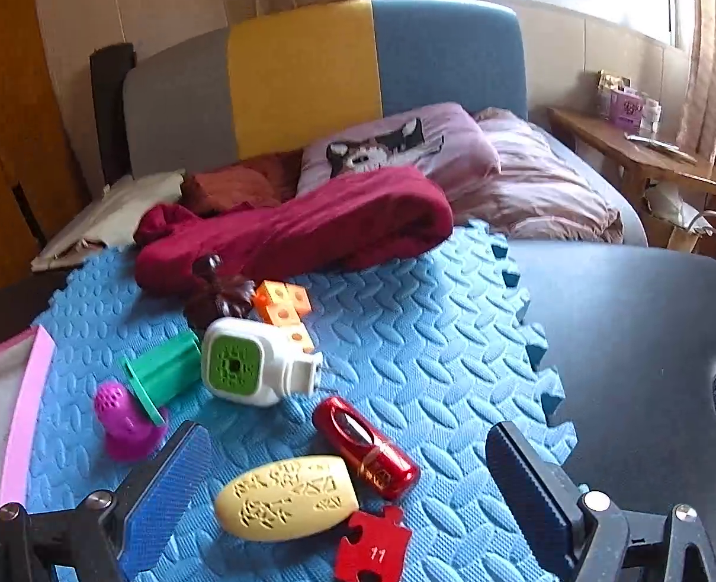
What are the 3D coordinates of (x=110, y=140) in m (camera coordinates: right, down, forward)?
(-0.812, -0.522, 0.929)

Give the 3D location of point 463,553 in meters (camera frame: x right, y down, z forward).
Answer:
(0.056, 0.135, 0.147)

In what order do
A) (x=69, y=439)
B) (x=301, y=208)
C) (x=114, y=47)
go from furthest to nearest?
(x=114, y=47), (x=301, y=208), (x=69, y=439)

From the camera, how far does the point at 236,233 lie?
13.90 inches

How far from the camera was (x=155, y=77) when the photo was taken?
2.636 feet

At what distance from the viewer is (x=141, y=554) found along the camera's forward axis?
55 mm

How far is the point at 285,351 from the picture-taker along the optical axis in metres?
0.212

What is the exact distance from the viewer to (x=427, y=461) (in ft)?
0.632

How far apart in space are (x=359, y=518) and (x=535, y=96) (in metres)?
1.296

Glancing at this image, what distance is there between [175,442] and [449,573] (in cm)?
15.0

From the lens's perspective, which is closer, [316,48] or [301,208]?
[301,208]

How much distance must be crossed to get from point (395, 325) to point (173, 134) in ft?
3.062

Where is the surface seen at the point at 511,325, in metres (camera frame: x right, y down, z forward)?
(0.124, 0.026, 0.274)

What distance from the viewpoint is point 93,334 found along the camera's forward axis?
0.305 meters

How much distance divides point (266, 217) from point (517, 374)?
0.309 m

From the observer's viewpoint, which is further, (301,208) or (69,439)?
(301,208)

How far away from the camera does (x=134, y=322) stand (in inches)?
12.35

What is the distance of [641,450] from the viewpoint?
0.175m

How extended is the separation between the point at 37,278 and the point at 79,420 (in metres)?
0.554

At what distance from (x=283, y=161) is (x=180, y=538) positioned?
0.827 metres

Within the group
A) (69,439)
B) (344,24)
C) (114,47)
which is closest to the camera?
(69,439)

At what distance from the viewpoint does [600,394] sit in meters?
0.217
